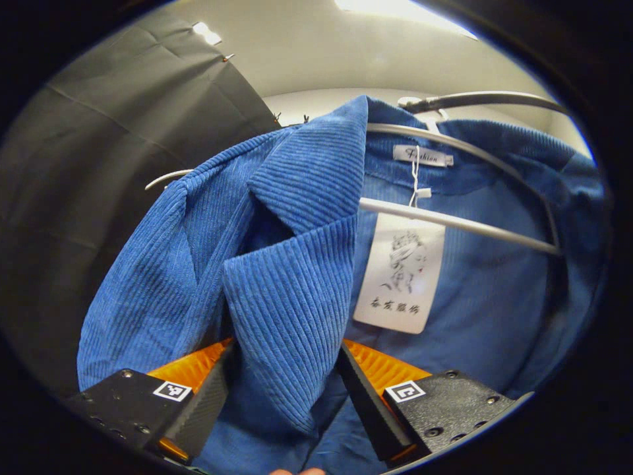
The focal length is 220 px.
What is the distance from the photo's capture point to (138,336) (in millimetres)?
88

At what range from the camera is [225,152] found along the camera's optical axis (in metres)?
0.149

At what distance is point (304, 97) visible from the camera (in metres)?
1.841

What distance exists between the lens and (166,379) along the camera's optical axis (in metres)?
0.056

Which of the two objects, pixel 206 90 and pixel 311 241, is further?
pixel 206 90

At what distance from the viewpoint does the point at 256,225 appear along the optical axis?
0.113 m

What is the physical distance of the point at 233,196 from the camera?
134 millimetres

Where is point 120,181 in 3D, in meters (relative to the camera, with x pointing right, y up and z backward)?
(-0.535, 0.185, -0.373)

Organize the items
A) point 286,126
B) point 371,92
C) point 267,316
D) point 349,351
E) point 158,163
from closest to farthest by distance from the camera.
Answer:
point 267,316 → point 349,351 → point 158,163 → point 286,126 → point 371,92

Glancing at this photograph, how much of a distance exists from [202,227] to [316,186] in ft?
0.277

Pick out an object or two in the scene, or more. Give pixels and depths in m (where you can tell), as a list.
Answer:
- blue corduroy jacket (285, 290): 0.086 m
- white hanger (463, 225)

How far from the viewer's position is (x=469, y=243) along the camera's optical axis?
12.3cm

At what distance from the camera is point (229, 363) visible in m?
0.090

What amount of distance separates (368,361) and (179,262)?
0.439 feet

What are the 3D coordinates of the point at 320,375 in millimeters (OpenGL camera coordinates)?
(5, -80, -87)

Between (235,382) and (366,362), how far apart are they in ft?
0.262

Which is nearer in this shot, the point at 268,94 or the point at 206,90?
the point at 206,90

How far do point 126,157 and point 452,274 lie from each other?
733 mm
